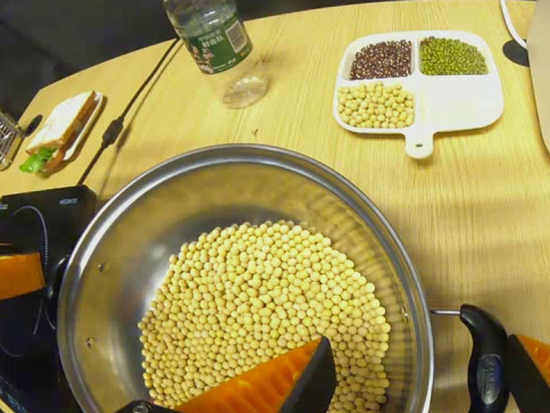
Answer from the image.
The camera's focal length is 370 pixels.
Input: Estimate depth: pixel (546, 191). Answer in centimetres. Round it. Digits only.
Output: 21
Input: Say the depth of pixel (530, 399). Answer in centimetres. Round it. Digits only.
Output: 9
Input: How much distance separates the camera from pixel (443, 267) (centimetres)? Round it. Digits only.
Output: 22
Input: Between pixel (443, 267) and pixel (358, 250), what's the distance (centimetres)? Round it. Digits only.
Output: 6
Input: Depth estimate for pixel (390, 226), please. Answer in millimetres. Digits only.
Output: 167
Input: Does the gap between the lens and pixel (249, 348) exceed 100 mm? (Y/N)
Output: Y
